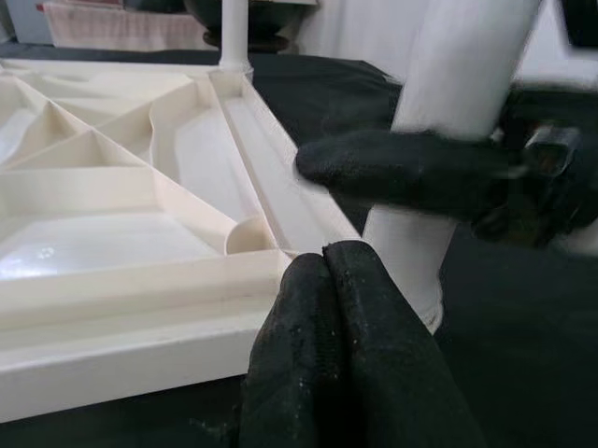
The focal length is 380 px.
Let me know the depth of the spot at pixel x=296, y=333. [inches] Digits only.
2.5
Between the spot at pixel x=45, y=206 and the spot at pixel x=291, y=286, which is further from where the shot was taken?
spot at pixel x=45, y=206
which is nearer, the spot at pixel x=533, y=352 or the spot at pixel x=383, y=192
spot at pixel x=383, y=192
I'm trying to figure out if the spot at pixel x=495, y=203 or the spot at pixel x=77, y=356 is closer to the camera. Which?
spot at pixel x=495, y=203
